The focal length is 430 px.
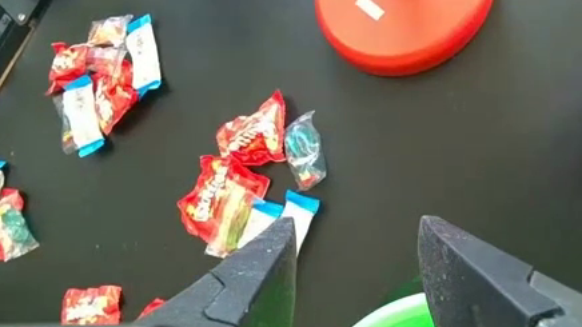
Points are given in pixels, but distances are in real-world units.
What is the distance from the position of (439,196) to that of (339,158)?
90 millimetres

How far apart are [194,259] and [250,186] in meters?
0.096

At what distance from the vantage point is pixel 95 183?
0.499 metres

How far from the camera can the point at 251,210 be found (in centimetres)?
38.8

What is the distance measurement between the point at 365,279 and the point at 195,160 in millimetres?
205

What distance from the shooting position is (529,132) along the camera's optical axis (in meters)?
0.306

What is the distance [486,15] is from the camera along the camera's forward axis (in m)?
0.332

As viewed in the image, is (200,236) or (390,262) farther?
(200,236)

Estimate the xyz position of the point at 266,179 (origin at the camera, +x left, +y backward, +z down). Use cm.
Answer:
(2.1, -39.5, 1.4)

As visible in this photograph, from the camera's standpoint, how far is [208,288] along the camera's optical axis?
6.8 cm

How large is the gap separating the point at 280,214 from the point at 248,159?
5.8cm

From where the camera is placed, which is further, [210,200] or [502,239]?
[210,200]

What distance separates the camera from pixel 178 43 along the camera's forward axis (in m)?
0.475

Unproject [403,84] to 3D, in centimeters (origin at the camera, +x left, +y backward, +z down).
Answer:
(-9.5, -35.5, -6.6)

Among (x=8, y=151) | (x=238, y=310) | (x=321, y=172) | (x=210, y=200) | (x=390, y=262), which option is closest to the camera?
(x=238, y=310)

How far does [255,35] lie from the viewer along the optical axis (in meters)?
0.431

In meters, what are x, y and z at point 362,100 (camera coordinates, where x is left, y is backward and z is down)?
(-0.062, -0.369, -0.054)

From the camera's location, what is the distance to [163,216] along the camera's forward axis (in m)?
0.449

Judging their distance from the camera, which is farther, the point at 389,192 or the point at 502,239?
the point at 389,192

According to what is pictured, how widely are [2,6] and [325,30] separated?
482 mm

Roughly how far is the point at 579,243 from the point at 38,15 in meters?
0.656

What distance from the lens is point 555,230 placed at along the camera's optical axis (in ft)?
0.949

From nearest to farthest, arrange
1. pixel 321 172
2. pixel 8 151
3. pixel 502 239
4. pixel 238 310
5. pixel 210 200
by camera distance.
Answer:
pixel 238 310, pixel 502 239, pixel 321 172, pixel 210 200, pixel 8 151
